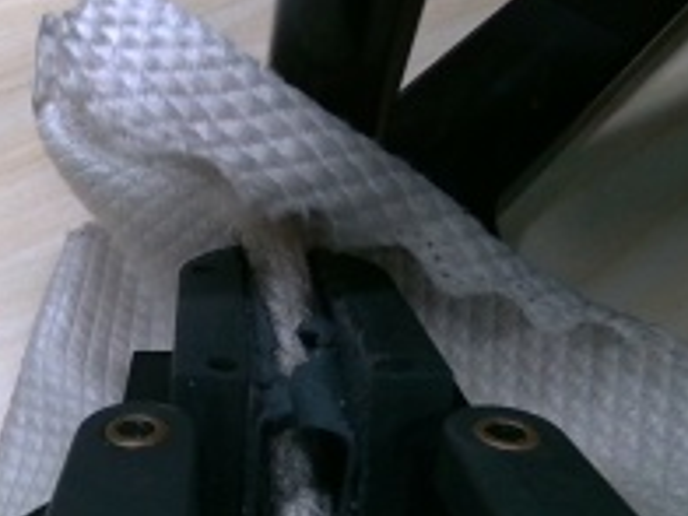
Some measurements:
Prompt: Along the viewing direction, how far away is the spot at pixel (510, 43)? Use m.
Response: The distance between the lens and the spot at pixel (510, 43) is 0.174 m.

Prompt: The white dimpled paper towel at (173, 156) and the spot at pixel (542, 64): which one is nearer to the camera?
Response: Between the white dimpled paper towel at (173, 156) and the spot at pixel (542, 64), the one more in the foreground is the white dimpled paper towel at (173, 156).

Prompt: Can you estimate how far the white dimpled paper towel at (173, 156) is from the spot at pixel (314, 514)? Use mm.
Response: The direct distance between the spot at pixel (314, 514) and the white dimpled paper towel at (173, 156) works out to 48 mm.

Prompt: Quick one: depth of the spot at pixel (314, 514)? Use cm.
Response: The camera sees the spot at pixel (314, 514) at a depth of 8.6 cm.

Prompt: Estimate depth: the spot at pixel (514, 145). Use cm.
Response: The spot at pixel (514, 145) lies at roughly 15.9 cm from the camera.

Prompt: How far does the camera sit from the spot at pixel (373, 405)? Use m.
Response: From the viewpoint of this photo, the spot at pixel (373, 405) is 0.080 m away.

